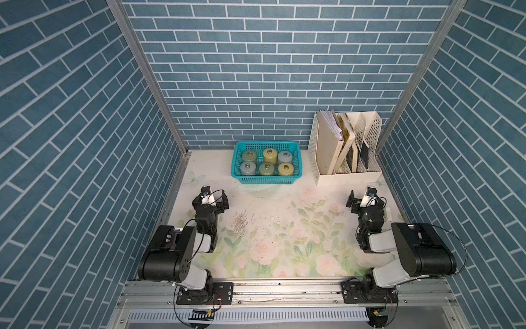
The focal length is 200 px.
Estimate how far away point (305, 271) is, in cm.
81.0
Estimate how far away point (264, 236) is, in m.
0.897
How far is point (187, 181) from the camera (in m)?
1.087
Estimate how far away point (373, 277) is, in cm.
66.1
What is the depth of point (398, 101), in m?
1.021
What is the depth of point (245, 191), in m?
1.051
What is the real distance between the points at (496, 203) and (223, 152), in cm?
120.1
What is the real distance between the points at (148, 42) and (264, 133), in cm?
65.5
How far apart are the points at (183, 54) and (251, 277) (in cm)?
95.6
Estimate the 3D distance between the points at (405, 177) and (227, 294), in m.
0.973
